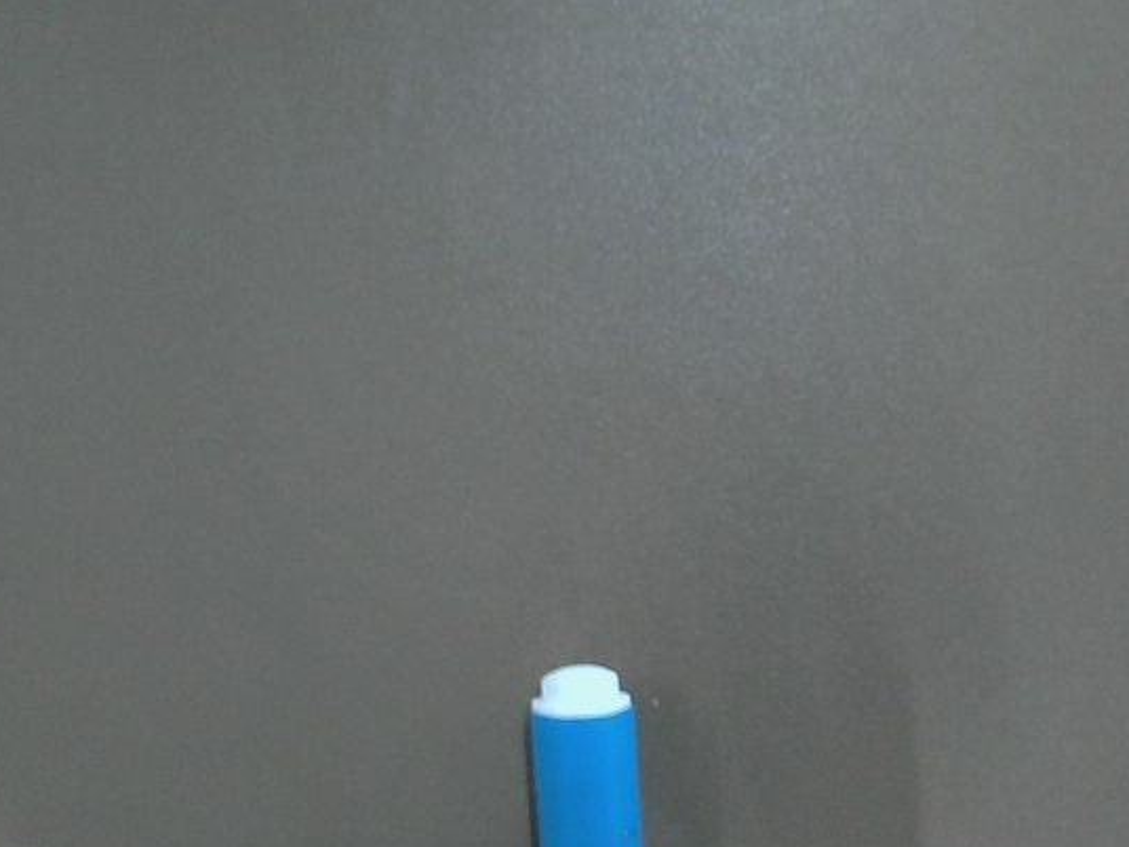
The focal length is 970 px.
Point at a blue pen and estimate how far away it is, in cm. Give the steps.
Pixel: (582, 721)
Opposite edges: (537, 839), (640, 833)
Apparent size = sqrt((640 - 537)^2 + (839 - 833)^2) = 103 px
True size ≈ 1.5 cm
Depth = focal length * true size / apparent size = 970 * 1.5 / 103 = 14.1 cm
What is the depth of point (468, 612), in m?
0.155
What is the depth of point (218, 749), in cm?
15.5
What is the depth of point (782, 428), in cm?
15.6
